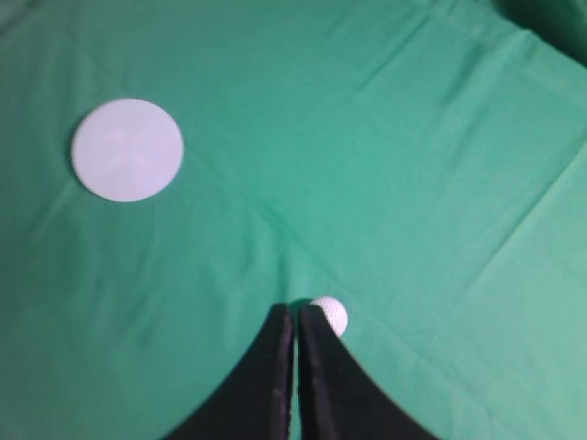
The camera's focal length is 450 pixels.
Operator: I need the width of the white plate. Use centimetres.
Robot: 12.5
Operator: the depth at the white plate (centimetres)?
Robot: 52.7
